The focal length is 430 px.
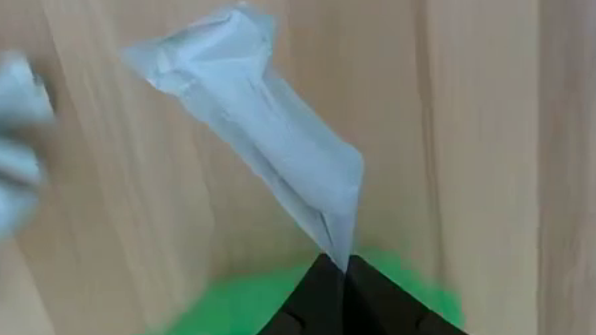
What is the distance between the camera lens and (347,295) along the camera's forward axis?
0.09m

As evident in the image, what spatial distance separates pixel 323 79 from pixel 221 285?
0.10 m

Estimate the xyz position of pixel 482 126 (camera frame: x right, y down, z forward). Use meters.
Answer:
(0.073, -0.016, 0.171)

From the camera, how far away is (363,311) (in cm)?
7.7

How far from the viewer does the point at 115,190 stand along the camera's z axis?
183 millimetres

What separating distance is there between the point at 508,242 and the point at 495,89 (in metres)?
0.07

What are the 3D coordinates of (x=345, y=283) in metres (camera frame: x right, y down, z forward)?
(0.010, 0.024, 0.087)

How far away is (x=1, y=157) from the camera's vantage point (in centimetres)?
16.9

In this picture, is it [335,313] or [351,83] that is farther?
[351,83]

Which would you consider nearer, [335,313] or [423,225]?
[335,313]

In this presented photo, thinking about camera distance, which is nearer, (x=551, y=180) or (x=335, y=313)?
(x=335, y=313)

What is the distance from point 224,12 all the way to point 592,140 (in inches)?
5.99

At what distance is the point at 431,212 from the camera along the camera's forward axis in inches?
7.17

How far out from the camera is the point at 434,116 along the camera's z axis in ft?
0.56

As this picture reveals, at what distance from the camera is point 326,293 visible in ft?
0.26

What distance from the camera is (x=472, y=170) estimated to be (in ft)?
0.58

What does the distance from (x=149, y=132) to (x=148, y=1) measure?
0.161 ft

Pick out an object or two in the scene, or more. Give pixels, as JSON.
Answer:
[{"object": "white wrapped packet", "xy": [266, 137]}]
